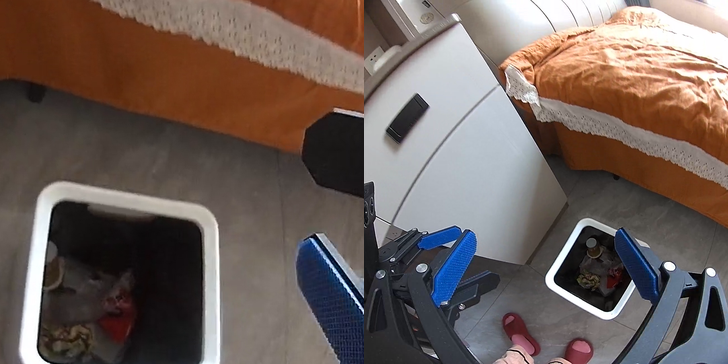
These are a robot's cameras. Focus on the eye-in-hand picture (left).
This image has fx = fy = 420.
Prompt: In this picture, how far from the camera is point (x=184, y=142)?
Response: Approximately 86.1cm.

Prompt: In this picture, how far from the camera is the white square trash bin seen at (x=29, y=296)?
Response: Approximately 35.9cm.

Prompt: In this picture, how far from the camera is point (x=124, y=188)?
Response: Approximately 76.7cm.

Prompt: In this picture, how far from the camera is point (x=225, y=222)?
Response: Approximately 83.0cm.

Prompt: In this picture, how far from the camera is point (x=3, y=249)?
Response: Approximately 62.7cm.

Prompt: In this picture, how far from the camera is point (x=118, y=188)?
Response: Approximately 76.1cm.

